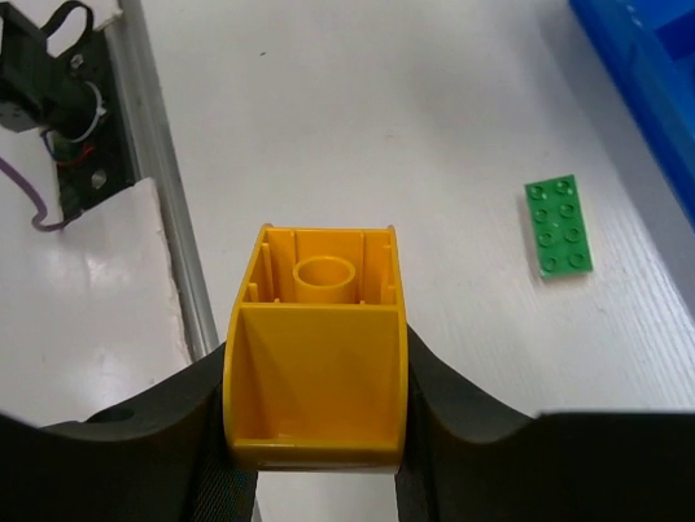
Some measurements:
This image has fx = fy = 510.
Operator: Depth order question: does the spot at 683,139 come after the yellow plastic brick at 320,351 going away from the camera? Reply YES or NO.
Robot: YES
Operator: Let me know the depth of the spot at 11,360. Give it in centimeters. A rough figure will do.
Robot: 55 centimeters
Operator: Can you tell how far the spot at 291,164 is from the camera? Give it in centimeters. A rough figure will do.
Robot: 45 centimeters
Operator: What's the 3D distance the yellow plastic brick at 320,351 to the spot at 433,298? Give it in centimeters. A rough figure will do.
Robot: 29 centimeters
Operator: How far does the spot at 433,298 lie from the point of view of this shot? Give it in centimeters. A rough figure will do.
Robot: 38 centimeters
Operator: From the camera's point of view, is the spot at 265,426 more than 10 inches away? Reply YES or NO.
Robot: NO
